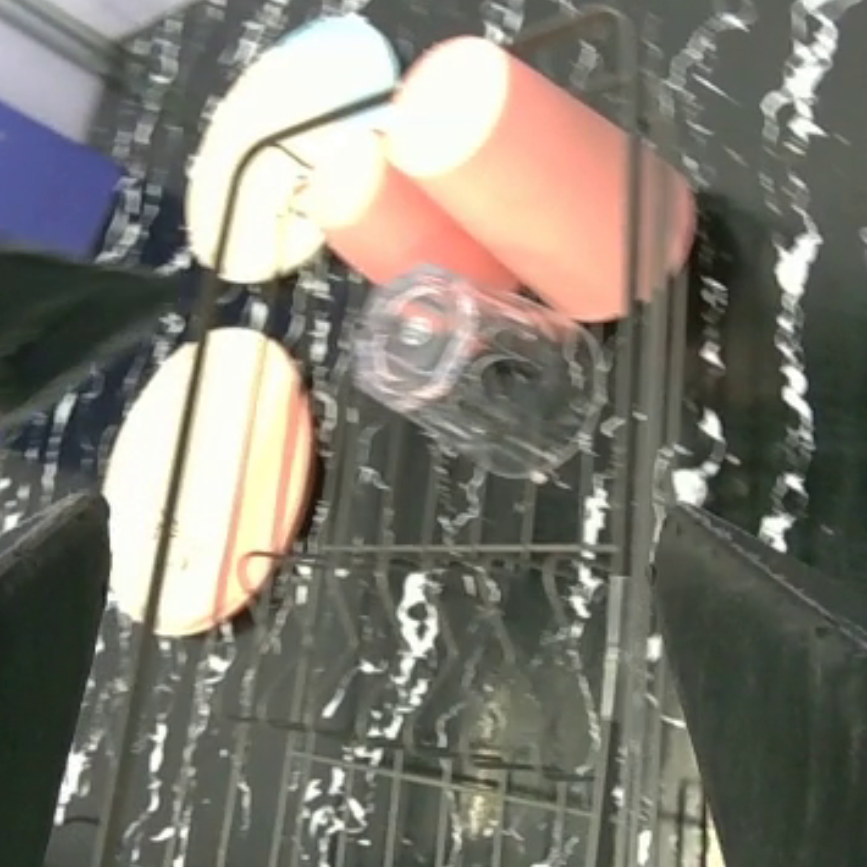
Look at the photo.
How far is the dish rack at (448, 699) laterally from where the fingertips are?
right 3.4 cm
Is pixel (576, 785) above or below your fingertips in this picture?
below
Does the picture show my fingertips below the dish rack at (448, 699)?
no
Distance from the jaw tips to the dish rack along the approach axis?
10.8 cm
